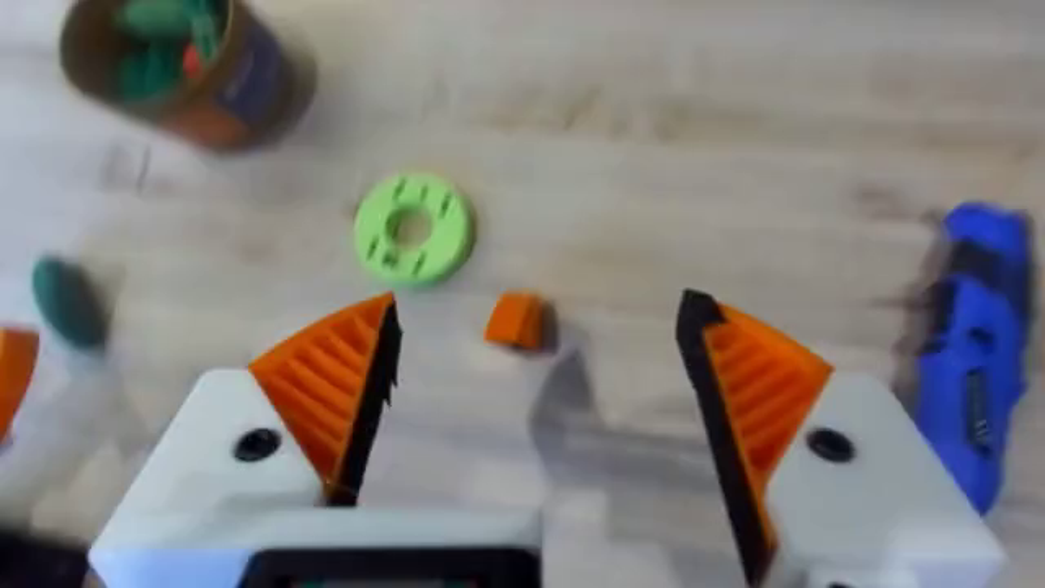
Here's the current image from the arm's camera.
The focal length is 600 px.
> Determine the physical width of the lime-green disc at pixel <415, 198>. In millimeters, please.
90
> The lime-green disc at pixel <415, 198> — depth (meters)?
0.446
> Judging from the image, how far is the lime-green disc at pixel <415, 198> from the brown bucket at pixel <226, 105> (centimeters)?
15.4
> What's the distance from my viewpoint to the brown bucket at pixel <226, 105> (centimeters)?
43.9
